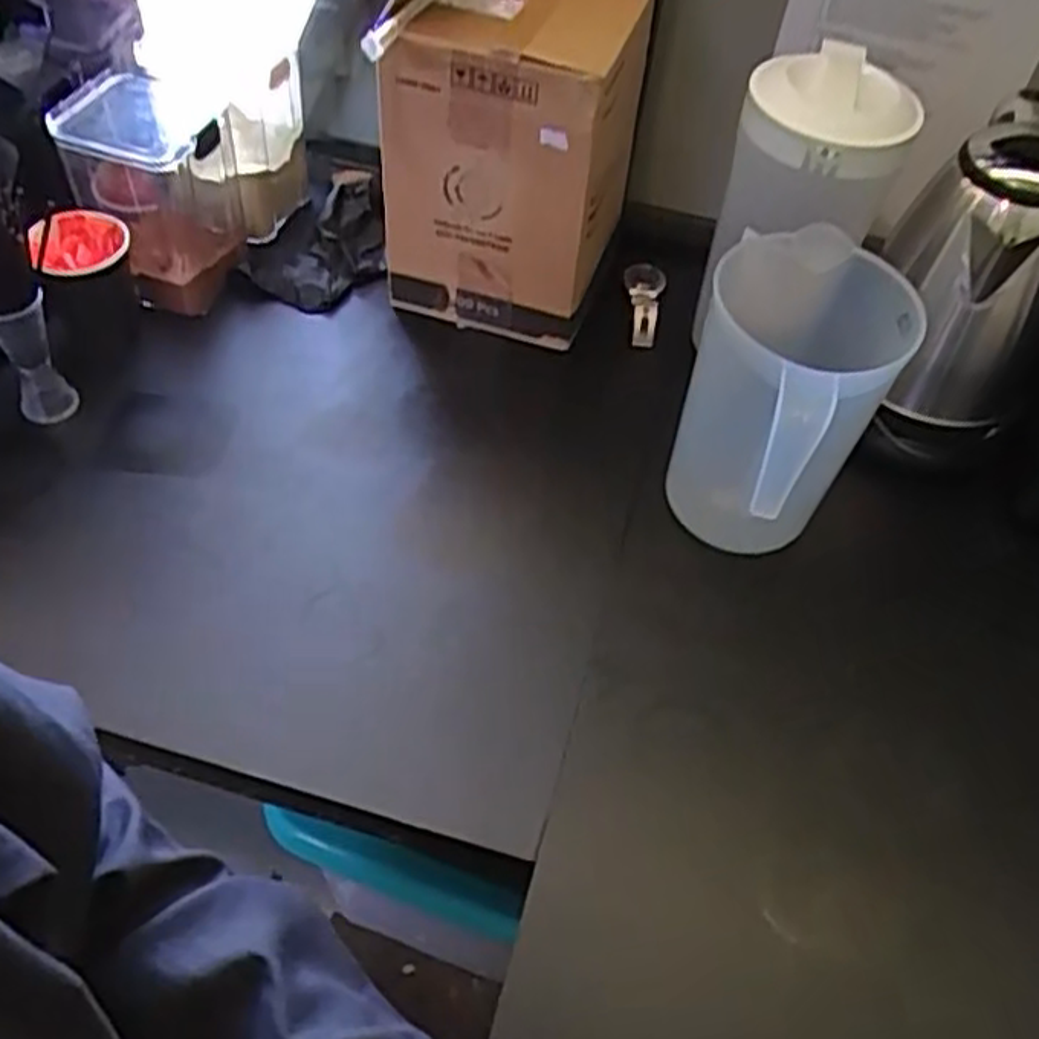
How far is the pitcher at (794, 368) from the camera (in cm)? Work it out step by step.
Opposite edges: (857, 245), (680, 525)
True size ≈ 23.3 cm
Apparent size = √((857 - 680)² + (525 - 245)²) = 331 px
Focal length ≈ 960 px
Distance = focal length × true size / apparent size = 960 × 23.3 / 331 = 67.6 cm
